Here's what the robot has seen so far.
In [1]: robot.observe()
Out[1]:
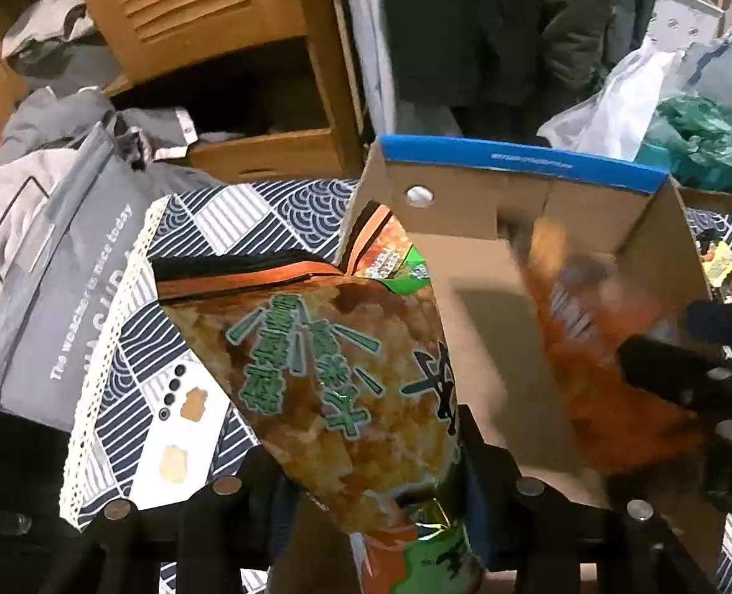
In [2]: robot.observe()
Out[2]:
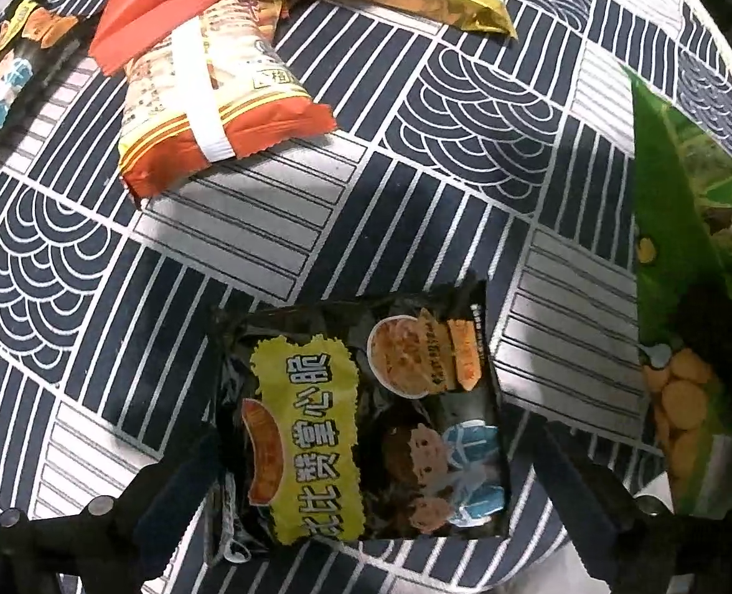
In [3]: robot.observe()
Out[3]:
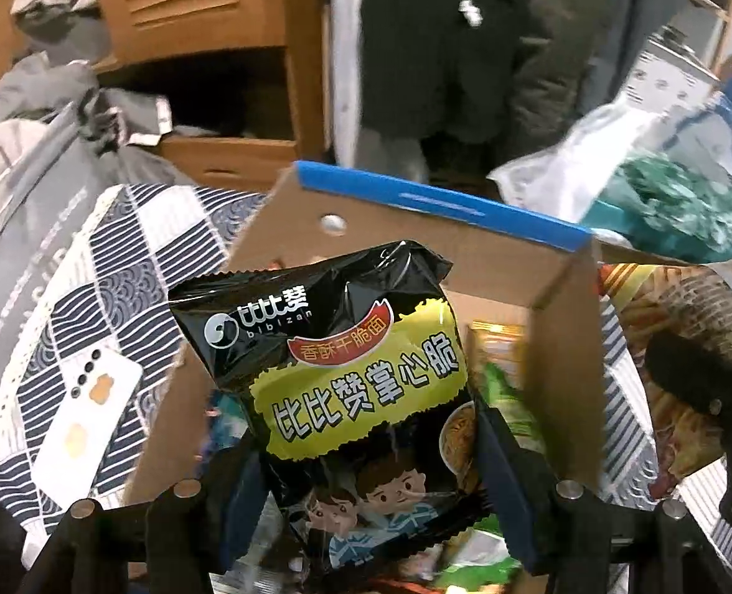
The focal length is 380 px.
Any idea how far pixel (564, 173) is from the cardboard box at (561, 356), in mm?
292
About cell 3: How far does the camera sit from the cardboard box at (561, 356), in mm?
241
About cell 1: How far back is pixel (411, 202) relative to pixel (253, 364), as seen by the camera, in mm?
232
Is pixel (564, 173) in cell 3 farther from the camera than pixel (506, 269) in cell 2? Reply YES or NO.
YES
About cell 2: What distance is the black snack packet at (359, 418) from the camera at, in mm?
102
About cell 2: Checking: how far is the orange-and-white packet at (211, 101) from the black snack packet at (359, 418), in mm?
105
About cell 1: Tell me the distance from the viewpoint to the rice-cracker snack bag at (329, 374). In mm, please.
82
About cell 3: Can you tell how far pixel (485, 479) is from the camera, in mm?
93
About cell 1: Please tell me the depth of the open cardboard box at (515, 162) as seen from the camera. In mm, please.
244
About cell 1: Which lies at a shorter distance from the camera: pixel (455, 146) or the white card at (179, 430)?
pixel (455, 146)
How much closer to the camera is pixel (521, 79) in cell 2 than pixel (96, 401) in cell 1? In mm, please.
148
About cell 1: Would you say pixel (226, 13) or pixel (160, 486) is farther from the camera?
pixel (226, 13)
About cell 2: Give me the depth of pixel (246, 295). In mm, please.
134
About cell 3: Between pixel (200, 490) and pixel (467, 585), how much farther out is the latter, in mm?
84
